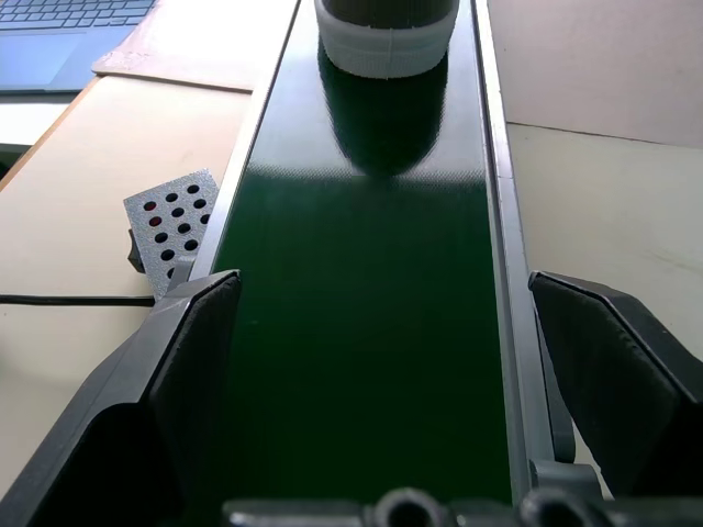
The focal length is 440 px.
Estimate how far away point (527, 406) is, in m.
0.111
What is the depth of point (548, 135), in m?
0.239
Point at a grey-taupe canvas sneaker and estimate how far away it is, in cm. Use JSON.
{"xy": [413, 30], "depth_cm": 18.0}
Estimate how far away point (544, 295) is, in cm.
9.7
